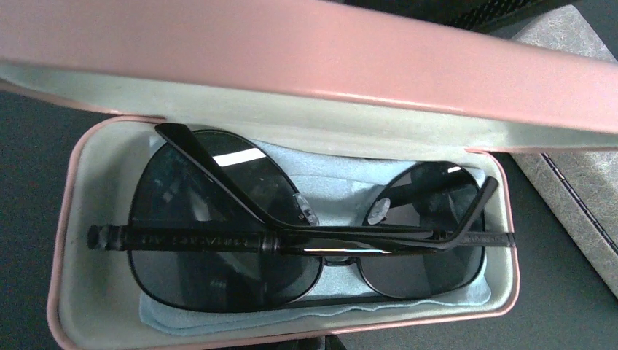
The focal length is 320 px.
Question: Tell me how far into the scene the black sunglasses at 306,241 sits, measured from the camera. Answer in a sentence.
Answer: The distance from the camera to the black sunglasses at 306,241 is 9 centimetres.

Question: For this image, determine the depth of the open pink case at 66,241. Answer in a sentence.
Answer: The range from the camera to the open pink case at 66,241 is 8 centimetres.

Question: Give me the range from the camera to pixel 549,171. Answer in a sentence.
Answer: The scene depth at pixel 549,171 is 15 centimetres.

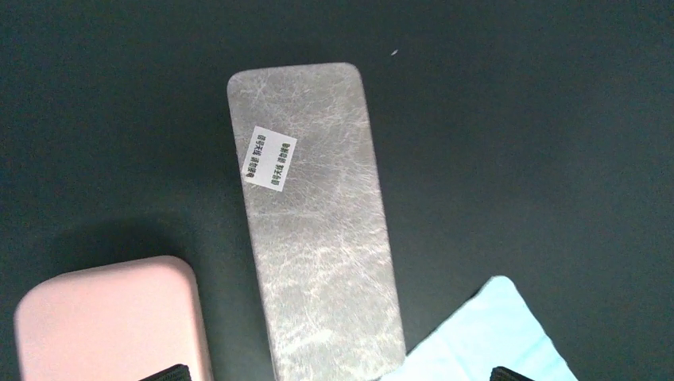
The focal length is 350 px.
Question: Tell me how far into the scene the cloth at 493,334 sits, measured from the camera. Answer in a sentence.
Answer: The distance from the camera to the cloth at 493,334 is 23 centimetres.

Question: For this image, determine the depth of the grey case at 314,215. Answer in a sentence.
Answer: The range from the camera to the grey case at 314,215 is 16 centimetres.

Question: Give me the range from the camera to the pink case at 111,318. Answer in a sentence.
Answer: The scene depth at the pink case at 111,318 is 15 centimetres.

